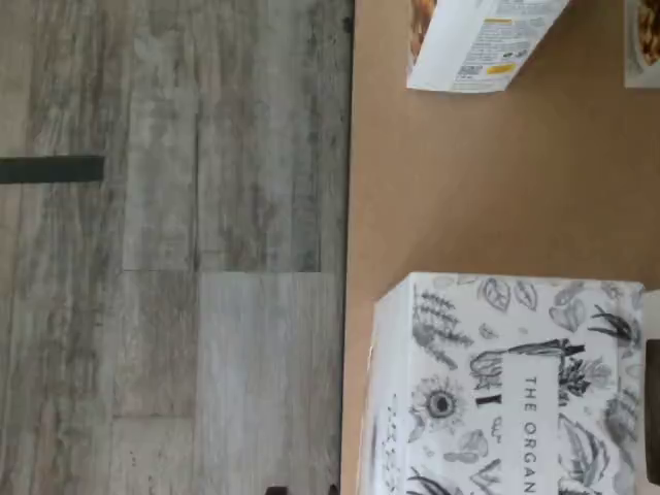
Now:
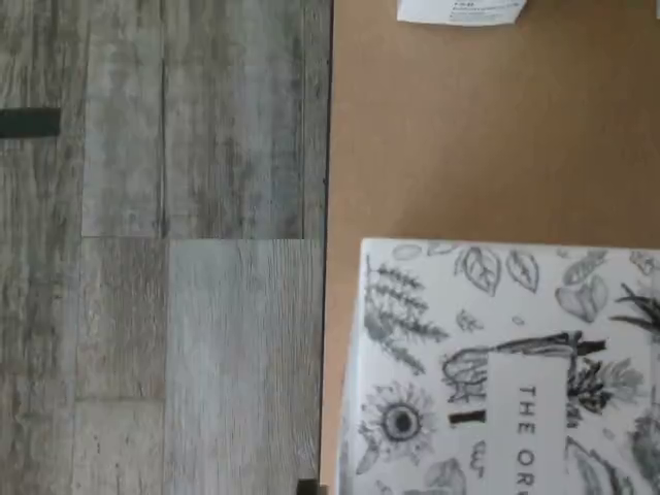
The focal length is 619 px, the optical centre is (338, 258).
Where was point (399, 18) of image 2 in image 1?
[408, 86]
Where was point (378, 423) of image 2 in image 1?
[424, 405]
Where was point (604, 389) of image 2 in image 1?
[584, 379]
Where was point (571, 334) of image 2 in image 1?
[561, 340]
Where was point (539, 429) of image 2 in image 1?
[539, 408]
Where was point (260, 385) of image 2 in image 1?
[280, 403]
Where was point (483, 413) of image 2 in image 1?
[499, 396]
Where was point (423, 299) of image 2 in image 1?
[455, 315]
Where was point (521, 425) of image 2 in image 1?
[526, 405]
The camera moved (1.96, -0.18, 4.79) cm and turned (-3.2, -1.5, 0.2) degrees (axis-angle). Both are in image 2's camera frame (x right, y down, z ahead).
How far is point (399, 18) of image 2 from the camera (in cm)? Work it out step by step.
In image 1: (408, 86)
Lens distortion: small
With the camera's turn undone = (408, 86) rotated by (3.2, 1.5, -0.2) degrees = (425, 47)
Parallax in y = 47 − 18 = 29 px
Pixels from centre = 47 − 258 = -211 px
Depth = (focal length × move down − pixels from centre × move ahead) / parallax = (619 × (-0.18) − (-211) × 4.79) / 29 = (-111.42 − (-1010.69)) / 29 = 899.27 / 29 = 31.0 cm
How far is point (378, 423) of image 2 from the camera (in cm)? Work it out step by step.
In image 1: (424, 405)
Lens distortion: small
With the camera's turn undone = (424, 405) rotated by (3.2, 1.5, -0.2) degrees = (440, 369)
Parallax in x = 440 − 378 = 62 px
Pixels from centre = 440 − 338 = 102 px
Depth = (focal length × move right − pixels from centre × move ahead) / parallax = (619 × 1.96 − 102 × 4.79) / 62 = (1213.24 − 488.58) / 62 = 724.66 / 62 = 11.7 cm
